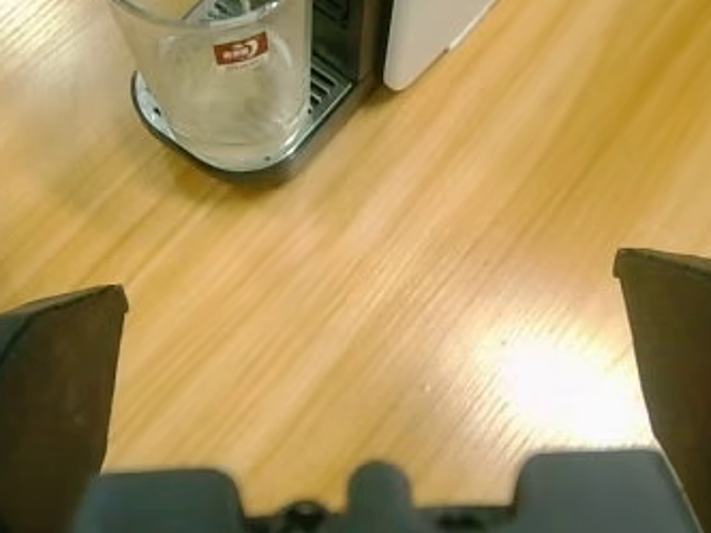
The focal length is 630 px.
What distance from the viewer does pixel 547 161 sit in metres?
0.322

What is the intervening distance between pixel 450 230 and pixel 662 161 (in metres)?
0.117

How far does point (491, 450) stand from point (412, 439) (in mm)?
35

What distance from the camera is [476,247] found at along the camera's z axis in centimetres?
30.2

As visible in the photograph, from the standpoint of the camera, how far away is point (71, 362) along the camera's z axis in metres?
0.098

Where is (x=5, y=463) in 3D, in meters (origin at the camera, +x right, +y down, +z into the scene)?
(-0.044, 0.025, 0.078)

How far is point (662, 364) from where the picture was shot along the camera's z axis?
100 millimetres

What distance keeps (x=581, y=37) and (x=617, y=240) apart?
0.118 metres

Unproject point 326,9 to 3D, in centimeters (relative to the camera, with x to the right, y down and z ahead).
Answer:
(-1.2, -10.6, 27.7)

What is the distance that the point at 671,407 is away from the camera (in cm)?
9.7

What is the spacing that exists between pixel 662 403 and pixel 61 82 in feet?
1.025

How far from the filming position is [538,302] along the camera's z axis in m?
0.293

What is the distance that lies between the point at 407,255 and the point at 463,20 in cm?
12.7

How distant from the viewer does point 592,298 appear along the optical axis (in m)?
0.296

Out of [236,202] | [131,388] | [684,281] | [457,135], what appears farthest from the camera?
[457,135]

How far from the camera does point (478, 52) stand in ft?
1.129

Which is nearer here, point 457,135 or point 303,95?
point 303,95

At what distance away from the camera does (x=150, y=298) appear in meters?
0.281

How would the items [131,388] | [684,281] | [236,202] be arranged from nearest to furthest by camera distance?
[684,281] < [131,388] < [236,202]

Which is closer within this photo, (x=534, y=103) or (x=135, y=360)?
(x=135, y=360)

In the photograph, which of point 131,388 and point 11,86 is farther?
point 11,86

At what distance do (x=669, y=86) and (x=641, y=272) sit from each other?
11.00 inches

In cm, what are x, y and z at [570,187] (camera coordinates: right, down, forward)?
(10.6, -3.8, 31.7)
